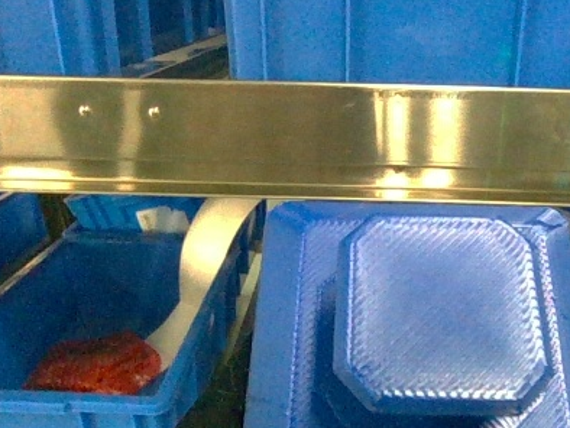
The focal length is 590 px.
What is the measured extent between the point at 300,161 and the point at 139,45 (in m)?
0.241

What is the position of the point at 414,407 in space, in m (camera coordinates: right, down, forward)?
(0.013, 0.020, 0.059)

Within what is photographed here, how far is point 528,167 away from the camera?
407 millimetres

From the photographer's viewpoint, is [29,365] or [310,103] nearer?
[310,103]

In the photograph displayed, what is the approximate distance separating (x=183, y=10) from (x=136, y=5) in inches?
7.34

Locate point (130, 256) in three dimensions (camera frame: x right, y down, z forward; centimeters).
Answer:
(-29.8, 8.5, 119.2)

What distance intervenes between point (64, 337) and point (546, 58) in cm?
99.6

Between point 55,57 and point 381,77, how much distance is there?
0.262 meters

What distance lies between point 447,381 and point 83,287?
1.222m

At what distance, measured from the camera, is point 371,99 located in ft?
1.301

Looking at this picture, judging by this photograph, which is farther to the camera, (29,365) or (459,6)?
(29,365)

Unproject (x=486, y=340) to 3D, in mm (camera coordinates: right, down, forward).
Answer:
(22, 14, 62)

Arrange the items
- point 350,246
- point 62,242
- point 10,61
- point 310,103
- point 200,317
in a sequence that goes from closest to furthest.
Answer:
point 350,246
point 310,103
point 10,61
point 200,317
point 62,242

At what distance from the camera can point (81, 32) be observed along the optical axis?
1.632ft

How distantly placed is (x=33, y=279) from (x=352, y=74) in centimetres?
77.8

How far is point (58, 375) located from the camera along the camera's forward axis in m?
1.012

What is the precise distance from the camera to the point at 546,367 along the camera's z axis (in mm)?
62

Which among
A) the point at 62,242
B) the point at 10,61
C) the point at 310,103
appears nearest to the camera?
the point at 310,103

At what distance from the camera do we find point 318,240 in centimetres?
7.4

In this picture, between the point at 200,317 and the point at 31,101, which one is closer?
the point at 31,101

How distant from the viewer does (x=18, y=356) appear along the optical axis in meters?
0.989

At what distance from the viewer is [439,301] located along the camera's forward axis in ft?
0.211

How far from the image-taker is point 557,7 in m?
0.432
